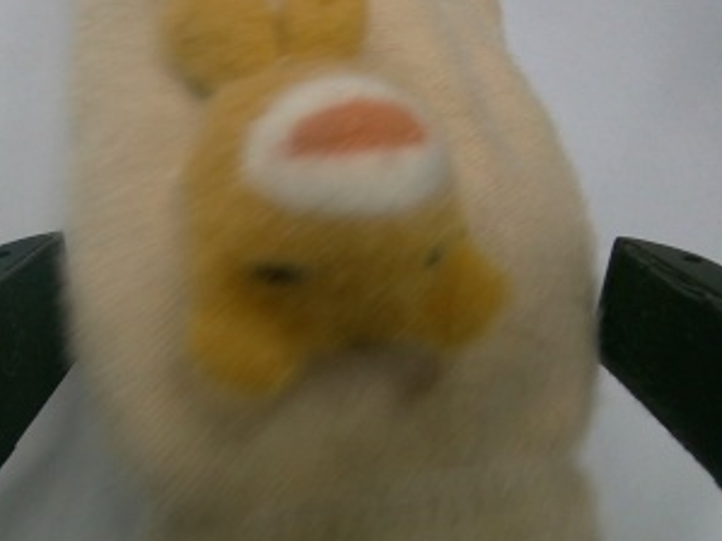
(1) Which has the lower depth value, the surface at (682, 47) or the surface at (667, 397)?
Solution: surface at (667, 397)
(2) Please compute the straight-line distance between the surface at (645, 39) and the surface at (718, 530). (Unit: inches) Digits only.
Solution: 5.5
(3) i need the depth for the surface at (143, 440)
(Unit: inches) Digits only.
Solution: 3.0
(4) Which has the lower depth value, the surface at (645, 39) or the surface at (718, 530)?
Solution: surface at (718, 530)
